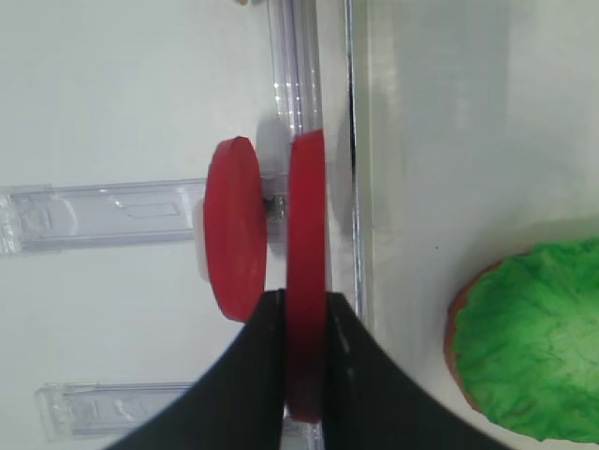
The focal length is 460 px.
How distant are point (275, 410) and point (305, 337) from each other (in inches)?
0.64

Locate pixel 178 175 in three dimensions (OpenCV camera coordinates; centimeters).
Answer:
(-6.5, -1.5, 24.3)

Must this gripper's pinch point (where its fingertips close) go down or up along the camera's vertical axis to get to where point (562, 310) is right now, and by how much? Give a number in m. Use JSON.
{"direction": "down", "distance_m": 0.024}

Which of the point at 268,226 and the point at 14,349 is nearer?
the point at 268,226

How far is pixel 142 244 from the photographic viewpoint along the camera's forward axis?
0.842ft

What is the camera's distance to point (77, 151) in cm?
24.4

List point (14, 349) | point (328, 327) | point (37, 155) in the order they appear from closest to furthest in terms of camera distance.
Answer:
1. point (328, 327)
2. point (37, 155)
3. point (14, 349)

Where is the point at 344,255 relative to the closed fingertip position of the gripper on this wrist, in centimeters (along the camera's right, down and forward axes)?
(2.3, 0.0, 12.8)

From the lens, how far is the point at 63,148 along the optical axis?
0.244 m

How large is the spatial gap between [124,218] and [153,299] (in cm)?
5.0

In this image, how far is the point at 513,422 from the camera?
0.248 metres

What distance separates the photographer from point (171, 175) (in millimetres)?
244

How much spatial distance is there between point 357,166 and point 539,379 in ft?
0.477

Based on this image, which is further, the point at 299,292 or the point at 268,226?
the point at 268,226

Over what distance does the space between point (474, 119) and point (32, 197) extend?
0.772 feet

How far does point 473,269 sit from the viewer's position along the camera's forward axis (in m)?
0.247

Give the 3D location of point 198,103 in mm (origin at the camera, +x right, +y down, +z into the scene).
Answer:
(-51, -51, 232)

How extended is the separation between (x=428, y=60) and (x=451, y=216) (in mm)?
79

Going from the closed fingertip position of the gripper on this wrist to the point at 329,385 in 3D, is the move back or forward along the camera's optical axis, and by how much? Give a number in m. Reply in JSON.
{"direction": "back", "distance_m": 0.029}

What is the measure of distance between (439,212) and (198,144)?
0.130 m

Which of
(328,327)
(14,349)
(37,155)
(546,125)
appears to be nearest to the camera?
(328,327)

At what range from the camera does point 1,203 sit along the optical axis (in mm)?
255

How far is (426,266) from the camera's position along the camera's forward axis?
0.249 m

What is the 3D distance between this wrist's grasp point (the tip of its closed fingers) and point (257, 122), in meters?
0.133

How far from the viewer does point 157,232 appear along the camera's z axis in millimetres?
254

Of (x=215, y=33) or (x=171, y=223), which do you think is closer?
(x=215, y=33)

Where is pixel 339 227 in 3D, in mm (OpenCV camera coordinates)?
(21, 12, 245)
